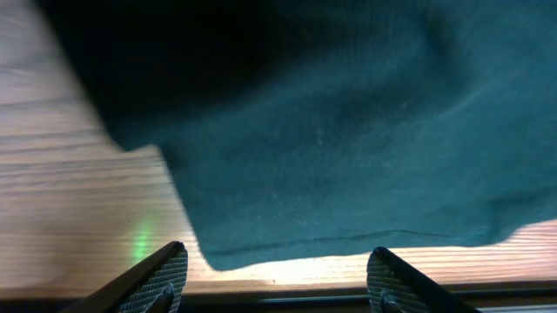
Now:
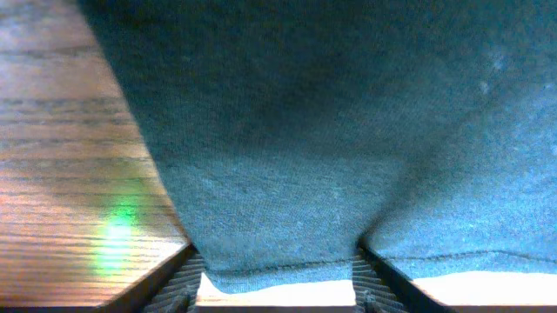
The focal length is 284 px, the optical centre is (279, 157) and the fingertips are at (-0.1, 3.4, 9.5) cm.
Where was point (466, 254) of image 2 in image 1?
[377, 234]
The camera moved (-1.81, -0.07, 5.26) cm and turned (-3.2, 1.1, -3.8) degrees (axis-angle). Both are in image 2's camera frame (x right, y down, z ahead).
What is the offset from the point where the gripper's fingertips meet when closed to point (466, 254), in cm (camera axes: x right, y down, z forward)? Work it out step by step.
Same point in image 1: (377, 234)
Lens distortion: small
Without the rotation = (377, 234) rotated by (3.2, -1.1, 3.8) degrees = (365, 223)
Shift in x = 365 - 466 = -101 px
Pixels from centre = 365 - 279 = 86 px
Depth = (focal length * move right - pixels from centre * move ahead) / shift = (284 * (-1.81) - 86 * 5.26) / (-101) = (-514.04 - 452.36) / (-101) = -966.4 / (-101) = 9.6 cm
Right of the camera = (x - centre x) * depth / focal length = (466 - 279) * 9.6 / 284 = 6.3 cm
Down from the camera = (y - centre y) * depth / focal length = (254 - 157) * 9.6 / 284 = 3.3 cm
From the fingertips = (right, down, depth) - fingertips = (6.3, 3.3, 9.6) - (-0.1, 3.4, 9.5) = (6.4, -0.1, 0.1) cm
Between the fingers? no
